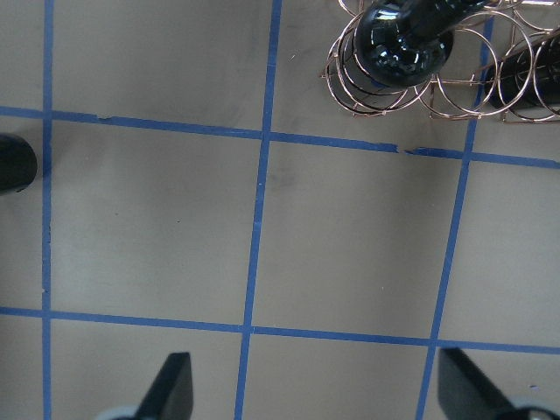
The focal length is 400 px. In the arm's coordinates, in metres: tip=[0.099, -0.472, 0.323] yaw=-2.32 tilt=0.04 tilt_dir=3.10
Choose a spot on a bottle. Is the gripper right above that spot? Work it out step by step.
Bottle: at (403, 37)
Going straight down, the gripper lands at: (285, 224)
Offset right in the picture ≈ 0.077 m
Offset up in the picture ≈ 0.159 m
Picture right, in the arm's axes = (cos(yaw), sin(yaw)) = (cos(-2.32), sin(-2.32)) = (-0.681, -0.732)
Picture up, in the arm's axes = (-sin(yaw), cos(yaw)) = (0.732, -0.681)
Move = offset right × picture right + offset up × picture up = 0.077 × (-0.681, -0.732) + 0.159 × (0.732, -0.681) = (0.064, -0.165) m
New position = tip + move = (0.099, -0.472) + (0.064, -0.165) = (0.163, -0.637) m
Length of the move = √(0.064² + (-0.165)²) = 0.177 m
Lined up (within 0.02 m)? 0.177 ≥ 0.02, so no
